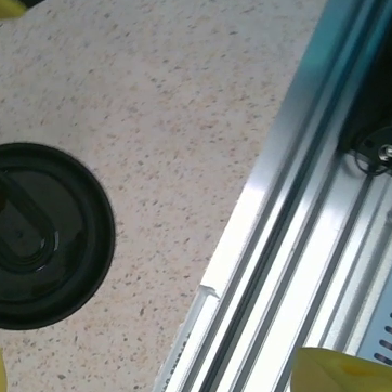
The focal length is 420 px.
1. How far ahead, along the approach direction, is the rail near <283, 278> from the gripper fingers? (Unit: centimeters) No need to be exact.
around 20 centimeters
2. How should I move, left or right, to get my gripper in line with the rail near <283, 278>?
right
